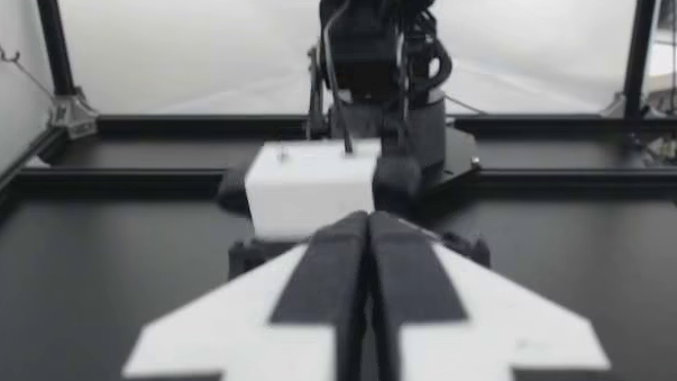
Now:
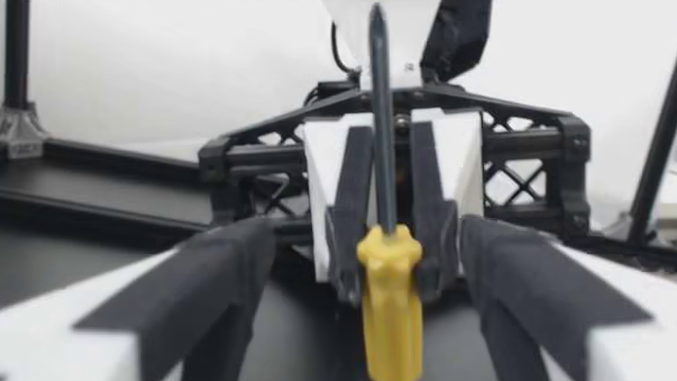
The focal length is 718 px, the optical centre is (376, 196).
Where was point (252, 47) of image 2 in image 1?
[257, 1]
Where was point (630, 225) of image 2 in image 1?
[624, 103]
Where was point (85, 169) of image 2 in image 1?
[136, 137]
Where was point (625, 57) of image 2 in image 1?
out of view
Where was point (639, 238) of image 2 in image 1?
[635, 114]
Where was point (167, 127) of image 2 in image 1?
[197, 86]
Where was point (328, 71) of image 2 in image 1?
hidden
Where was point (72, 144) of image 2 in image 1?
[119, 117]
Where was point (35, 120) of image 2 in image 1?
[84, 102]
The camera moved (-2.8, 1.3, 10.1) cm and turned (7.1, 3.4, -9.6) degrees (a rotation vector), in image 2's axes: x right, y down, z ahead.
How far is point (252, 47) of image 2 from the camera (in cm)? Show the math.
Match in image 1: (257, 1)
Lens distortion: small
Corrected for the turn = (257, 1) rotated by (-7.1, -3.4, 9.6) degrees = (243, 72)
Parallax in y = 72 − 47 = 25 px
Pixels from centre = 72 − 196 = -124 px
Depth = (focal length × move down − pixels from centre × move ahead) / parallax = (718 × 1.3 − (-124) × 10.1) / 25 = (933.4 − (-1252.4)) / 25 = 2185.8 / 25 = 87.4 cm
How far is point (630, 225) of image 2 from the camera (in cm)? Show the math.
Match in image 1: (624, 103)
Lens distortion: small
Corrected for the turn = (624, 103) rotated by (-7.1, -3.4, 9.6) degrees = (581, 231)
Parallax in x = 581 − 630 = -49 px
Pixels from centre = 581 − 376 = 205 px
Depth = (focal length × move right − pixels from centre × move ahead) / parallax = (718 × (-2.8) − 205 × 10.1) / (-49) = (-2010.4 − 2070.5) / (-49) = -4080.9 / (-49) = 83.3 cm
